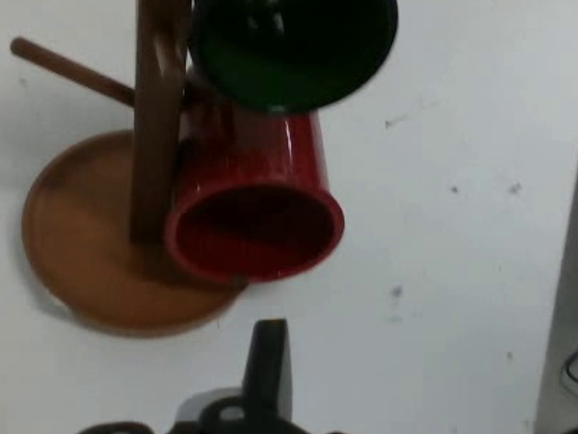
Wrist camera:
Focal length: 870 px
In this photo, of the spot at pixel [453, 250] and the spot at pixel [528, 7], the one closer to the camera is the spot at pixel [453, 250].
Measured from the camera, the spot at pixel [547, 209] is 62 cm away.
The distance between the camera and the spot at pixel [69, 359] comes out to 51 cm.
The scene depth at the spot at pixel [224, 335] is 53 cm.
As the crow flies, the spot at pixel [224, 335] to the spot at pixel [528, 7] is 41 cm.
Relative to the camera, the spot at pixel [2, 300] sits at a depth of 52 cm.
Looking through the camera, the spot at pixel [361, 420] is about 52 cm away.
